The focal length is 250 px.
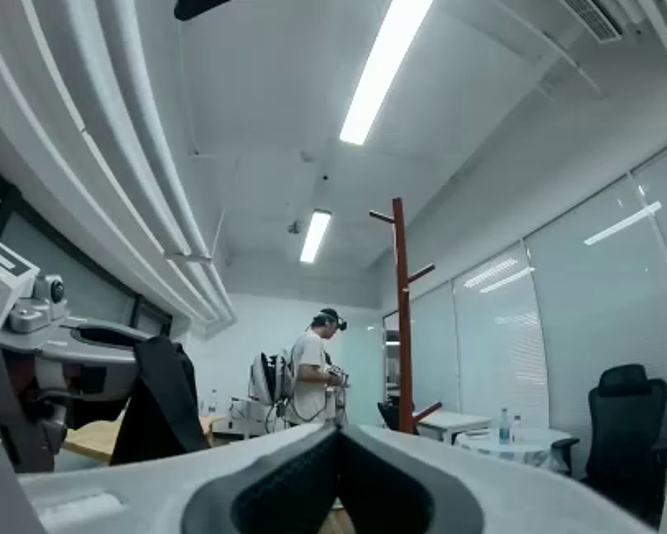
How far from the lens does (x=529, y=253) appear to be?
1.98 meters

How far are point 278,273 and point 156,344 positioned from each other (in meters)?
4.66

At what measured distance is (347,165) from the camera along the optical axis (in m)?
2.81

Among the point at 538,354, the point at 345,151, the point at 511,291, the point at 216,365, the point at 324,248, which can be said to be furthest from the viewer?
the point at 324,248

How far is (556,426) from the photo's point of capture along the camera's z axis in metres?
1.29

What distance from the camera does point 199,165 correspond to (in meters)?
2.58

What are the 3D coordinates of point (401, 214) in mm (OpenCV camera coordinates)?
(230, -182, 833)

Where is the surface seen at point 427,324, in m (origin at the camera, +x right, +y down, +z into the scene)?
(1.353, 0.799, 3.339)

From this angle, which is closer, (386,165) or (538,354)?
(538,354)

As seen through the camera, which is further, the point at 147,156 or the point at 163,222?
the point at 163,222

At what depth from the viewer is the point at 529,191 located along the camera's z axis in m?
2.06

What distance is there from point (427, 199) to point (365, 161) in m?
1.05

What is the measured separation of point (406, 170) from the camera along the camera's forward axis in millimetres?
2820

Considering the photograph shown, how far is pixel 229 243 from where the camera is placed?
4.34 metres

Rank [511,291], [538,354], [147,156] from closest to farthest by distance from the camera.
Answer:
[147,156], [538,354], [511,291]

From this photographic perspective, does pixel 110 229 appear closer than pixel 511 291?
Yes

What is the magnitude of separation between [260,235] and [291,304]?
4.503 feet

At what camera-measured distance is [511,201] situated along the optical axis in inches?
89.27

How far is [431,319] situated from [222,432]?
144.11 inches

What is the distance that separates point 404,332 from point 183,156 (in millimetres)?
2575

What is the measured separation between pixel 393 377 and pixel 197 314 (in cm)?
353.5

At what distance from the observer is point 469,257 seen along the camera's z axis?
278.9cm

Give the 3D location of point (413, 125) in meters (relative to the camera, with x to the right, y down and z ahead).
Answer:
(0.767, -1.404, 2.274)
